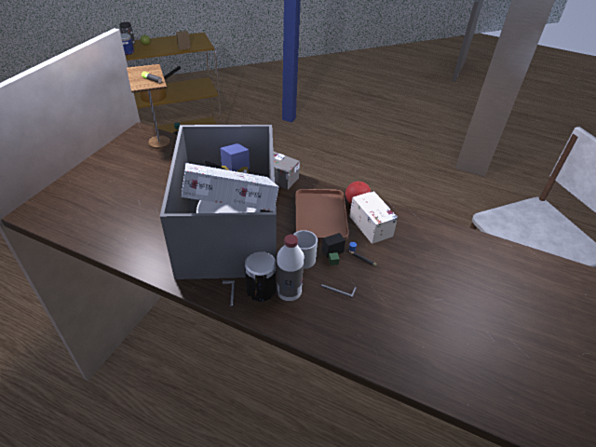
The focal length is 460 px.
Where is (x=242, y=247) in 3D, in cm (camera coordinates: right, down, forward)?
(-13.4, 5.7, 111.9)

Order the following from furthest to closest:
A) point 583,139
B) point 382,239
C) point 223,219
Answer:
point 583,139
point 382,239
point 223,219

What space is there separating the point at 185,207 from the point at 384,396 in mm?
1209

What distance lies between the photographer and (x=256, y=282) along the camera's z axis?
1.088 meters

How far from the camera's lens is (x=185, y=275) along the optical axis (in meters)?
1.176

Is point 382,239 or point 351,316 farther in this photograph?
point 382,239

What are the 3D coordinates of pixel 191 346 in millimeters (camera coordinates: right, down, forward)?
(-482, 557, 2087)

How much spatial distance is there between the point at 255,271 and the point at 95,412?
1.246 metres

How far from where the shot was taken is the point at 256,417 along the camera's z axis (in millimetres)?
1867

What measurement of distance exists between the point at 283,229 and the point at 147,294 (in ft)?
3.633

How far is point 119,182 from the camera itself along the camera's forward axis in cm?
145.8

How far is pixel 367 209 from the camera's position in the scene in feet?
4.237

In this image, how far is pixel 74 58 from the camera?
1.371 meters

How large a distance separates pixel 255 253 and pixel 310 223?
0.287 metres

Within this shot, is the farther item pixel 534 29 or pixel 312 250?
pixel 534 29

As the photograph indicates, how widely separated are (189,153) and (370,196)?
54.5cm

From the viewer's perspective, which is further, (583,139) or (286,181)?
(583,139)

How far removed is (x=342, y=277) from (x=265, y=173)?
0.431m

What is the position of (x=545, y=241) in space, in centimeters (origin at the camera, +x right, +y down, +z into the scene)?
(107.4, 7.9, 200.7)

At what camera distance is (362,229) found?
1.329 meters

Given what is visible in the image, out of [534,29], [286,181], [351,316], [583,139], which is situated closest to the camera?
[351,316]

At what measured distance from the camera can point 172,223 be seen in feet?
3.447

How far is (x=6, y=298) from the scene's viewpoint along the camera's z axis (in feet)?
7.348
